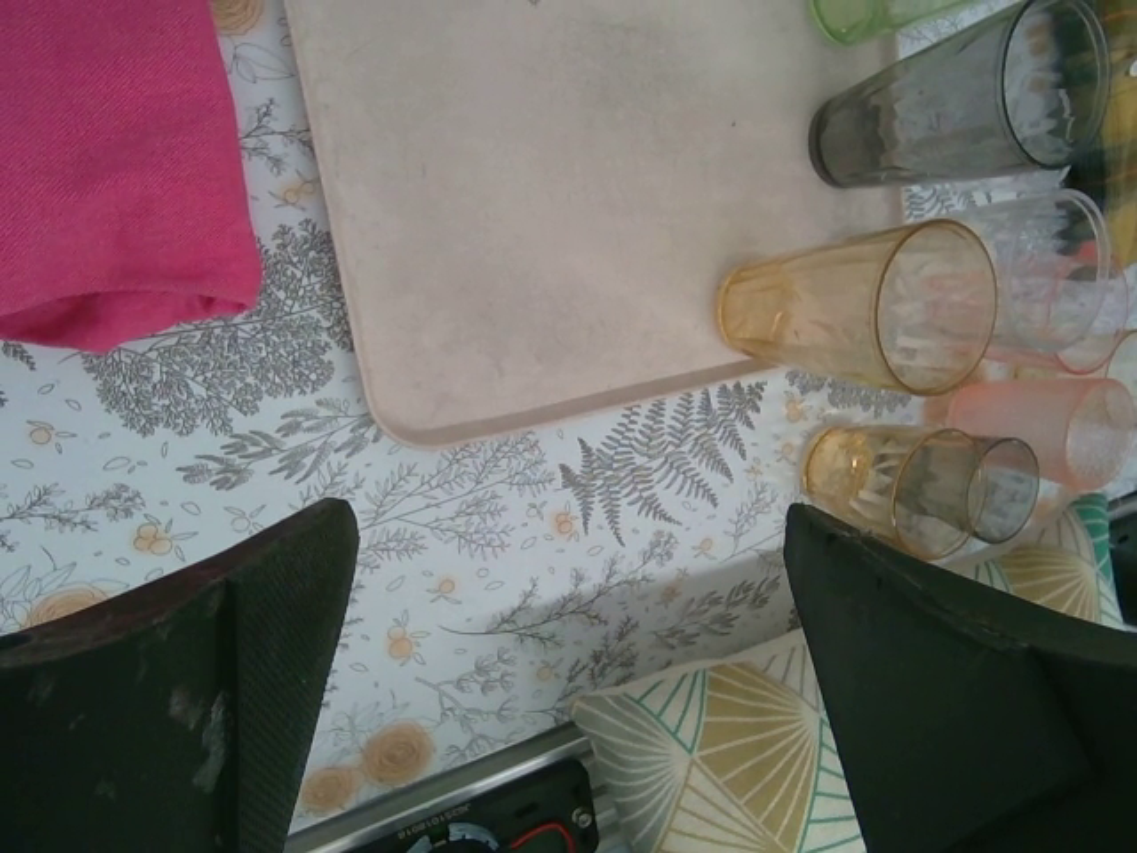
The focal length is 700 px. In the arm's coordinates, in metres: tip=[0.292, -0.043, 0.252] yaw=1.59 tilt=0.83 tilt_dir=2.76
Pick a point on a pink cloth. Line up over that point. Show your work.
Pink cloth: at (128, 240)
Spot straight below the gripper: (394, 412)
Error right in the picture: about -0.112 m
Error up in the picture: about 0.079 m
Picture right, in the arm's axes = (cos(yaw), sin(yaw)) = (cos(1.59), sin(1.59)) = (-0.019, 1.000)
Picture up, in the arm's axes = (-sin(yaw), cos(yaw)) = (-1.000, -0.019)
Move = error right * picture right + error up * picture up = -0.112 * (-0.019, 1.000) + 0.079 * (-1.000, -0.019) = (-0.077, -0.114) m
Target = tip + move = (0.292, -0.043) + (-0.077, -0.114) = (0.215, -0.157) m
Distance to move = sqrt((-0.077)^2 + (-0.114)^2) = 0.138 m
Lined up to begin with (within 0.02 m)? 0.138 >= 0.02, so no
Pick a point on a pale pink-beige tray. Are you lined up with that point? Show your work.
Pale pink-beige tray: at (551, 173)
Spot straight below the gripper: (394, 412)
Error right in the picture: about 0.091 m
Error up in the picture: about 0.130 m
Picture right, in the arm's axes = (cos(yaw), sin(yaw)) = (cos(1.59), sin(1.59)) = (-0.019, 1.000)
Picture up, in the arm's axes = (-sin(yaw), cos(yaw)) = (-1.000, -0.019)
Move = error right * picture right + error up * picture up = 0.091 * (-0.019, 1.000) + 0.130 * (-1.000, -0.019) = (-0.132, 0.089) m
Target = tip + move = (0.292, -0.043) + (-0.132, 0.089) = (0.160, 0.046) m
Distance to move = sqrt((-0.132)^2 + 0.089^2) = 0.159 m
Lined up (within 0.02 m)? 0.159 >= 0.02, so no
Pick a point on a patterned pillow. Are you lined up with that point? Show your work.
Patterned pillow: at (716, 754)
Spot straight below the gripper: (394, 412)
Error right in the picture: about 0.149 m
Error up in the picture: about -0.180 m
Picture right, in the arm's axes = (cos(yaw), sin(yaw)) = (cos(1.59), sin(1.59)) = (-0.019, 1.000)
Picture up, in the arm's axes = (-sin(yaw), cos(yaw)) = (-1.000, -0.019)
Move = error right * picture right + error up * picture up = 0.149 * (-0.019, 1.000) + (-0.180) * (-1.000, -0.019) = (0.177, 0.152) m
Target = tip + move = (0.292, -0.043) + (0.177, 0.152) = (0.469, 0.109) m
Distance to move = sqrt(0.177^2 + 0.152^2) = 0.233 m
Lined up (within 0.02 m)? 0.233 >= 0.02, so no
